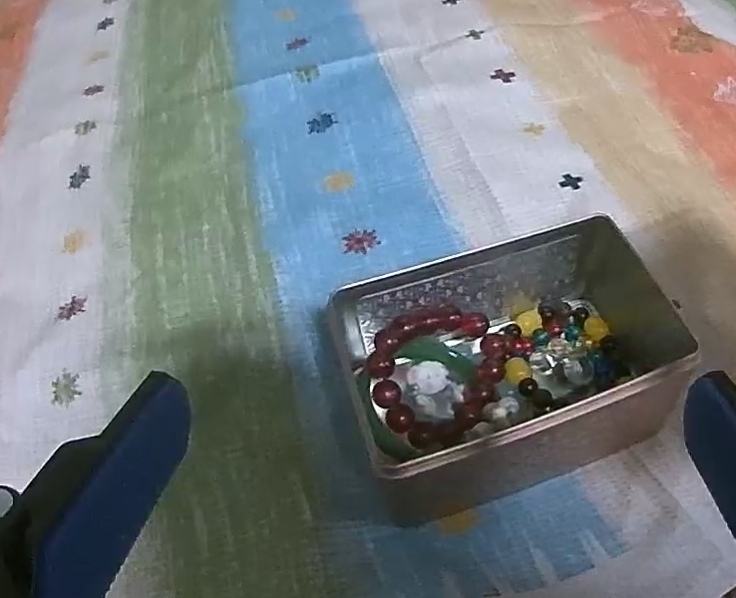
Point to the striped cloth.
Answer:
(325, 111)

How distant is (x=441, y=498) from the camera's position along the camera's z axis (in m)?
0.243

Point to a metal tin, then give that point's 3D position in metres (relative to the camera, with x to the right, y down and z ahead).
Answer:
[608,410], at (0.094, 0.046, 0.227)

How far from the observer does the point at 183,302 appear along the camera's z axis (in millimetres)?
342

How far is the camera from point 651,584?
0.207 m

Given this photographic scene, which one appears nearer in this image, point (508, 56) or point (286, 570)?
point (286, 570)

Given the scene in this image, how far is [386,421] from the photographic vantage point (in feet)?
0.889

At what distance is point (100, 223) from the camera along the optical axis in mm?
384

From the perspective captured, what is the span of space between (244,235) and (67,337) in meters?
0.127

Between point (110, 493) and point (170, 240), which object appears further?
point (170, 240)

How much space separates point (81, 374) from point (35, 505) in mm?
267

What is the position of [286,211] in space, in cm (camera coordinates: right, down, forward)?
(-5.1, -5.4, 38.0)

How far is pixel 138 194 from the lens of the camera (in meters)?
0.396

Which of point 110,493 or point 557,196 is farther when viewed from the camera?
point 557,196

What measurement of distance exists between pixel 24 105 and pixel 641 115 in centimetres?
52.3

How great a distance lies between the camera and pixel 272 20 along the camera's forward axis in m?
0.512

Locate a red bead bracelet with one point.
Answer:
(425, 325)

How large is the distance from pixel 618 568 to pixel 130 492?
203 millimetres

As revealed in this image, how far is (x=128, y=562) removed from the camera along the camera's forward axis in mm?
258

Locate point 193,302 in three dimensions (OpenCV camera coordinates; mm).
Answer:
(-100, 4, 342)
